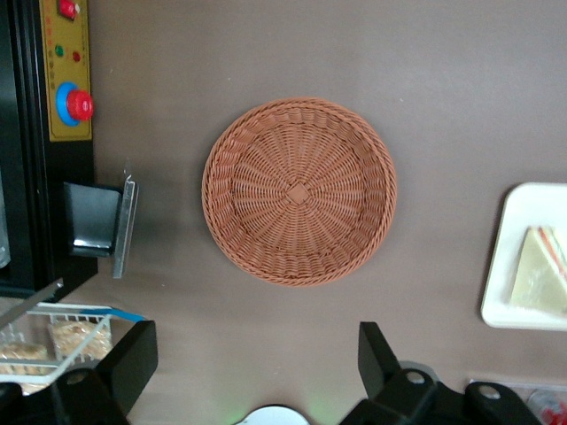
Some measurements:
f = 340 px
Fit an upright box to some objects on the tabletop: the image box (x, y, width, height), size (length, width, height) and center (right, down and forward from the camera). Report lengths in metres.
- round wicker basket: [202, 97, 195, 189], [0.283, 0.281, 0.059], [0.024, -0.029, 0.544] m

